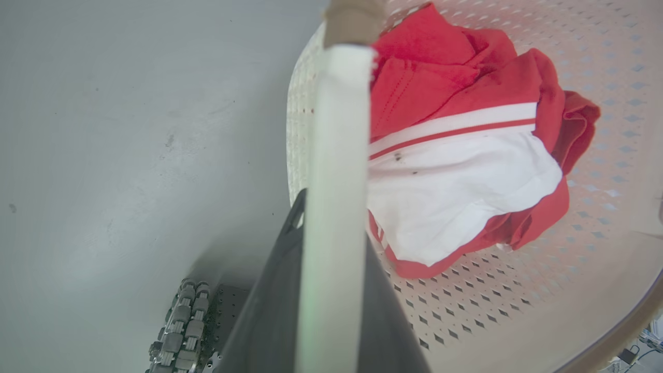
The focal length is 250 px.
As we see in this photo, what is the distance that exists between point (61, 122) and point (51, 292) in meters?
0.249

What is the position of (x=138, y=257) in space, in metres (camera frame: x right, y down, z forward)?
(-0.284, 0.117, 0.365)

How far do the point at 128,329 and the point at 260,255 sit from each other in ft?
0.776

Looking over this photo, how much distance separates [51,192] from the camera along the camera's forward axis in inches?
12.45

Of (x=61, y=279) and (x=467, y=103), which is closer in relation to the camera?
(x=467, y=103)

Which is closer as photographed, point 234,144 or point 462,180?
point 462,180

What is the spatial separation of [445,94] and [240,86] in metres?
0.283

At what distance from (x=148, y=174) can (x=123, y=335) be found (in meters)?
0.272

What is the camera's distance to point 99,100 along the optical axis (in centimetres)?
31.1

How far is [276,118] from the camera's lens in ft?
1.239

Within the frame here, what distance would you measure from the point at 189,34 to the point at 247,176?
20.2 cm

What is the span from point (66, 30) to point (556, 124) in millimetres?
501

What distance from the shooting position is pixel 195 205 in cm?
37.2

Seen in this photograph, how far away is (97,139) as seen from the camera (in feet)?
1.044

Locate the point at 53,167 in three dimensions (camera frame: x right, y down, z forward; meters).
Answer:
(-0.360, -0.014, 0.312)

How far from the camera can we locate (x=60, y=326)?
356mm

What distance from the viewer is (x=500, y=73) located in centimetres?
16.6

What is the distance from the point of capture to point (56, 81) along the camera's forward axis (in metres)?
0.295

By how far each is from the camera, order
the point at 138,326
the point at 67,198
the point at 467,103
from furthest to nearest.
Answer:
the point at 138,326
the point at 67,198
the point at 467,103

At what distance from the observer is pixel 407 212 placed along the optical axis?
7.73 inches

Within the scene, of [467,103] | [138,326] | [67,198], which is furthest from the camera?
[138,326]

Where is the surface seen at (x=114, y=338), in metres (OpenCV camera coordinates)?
(-0.345, 0.256, 0.384)

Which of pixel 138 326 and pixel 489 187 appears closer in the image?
pixel 489 187
